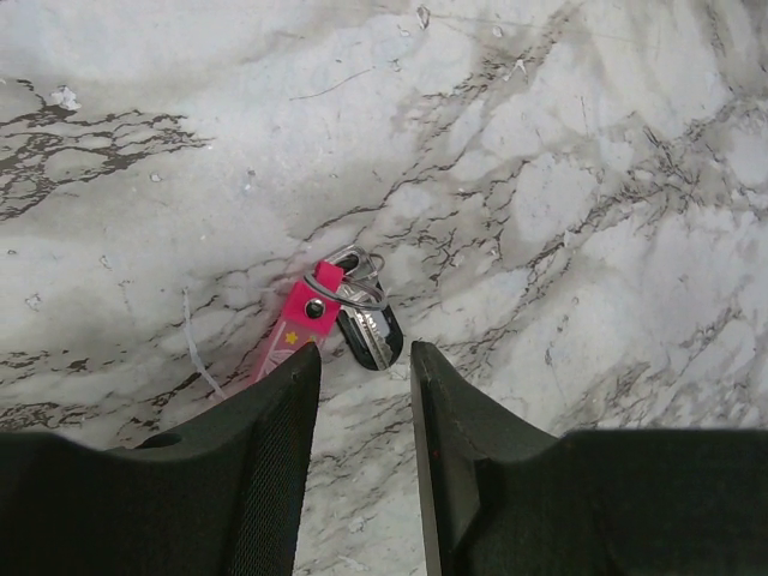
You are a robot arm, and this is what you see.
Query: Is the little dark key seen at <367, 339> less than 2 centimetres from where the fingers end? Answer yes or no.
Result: no
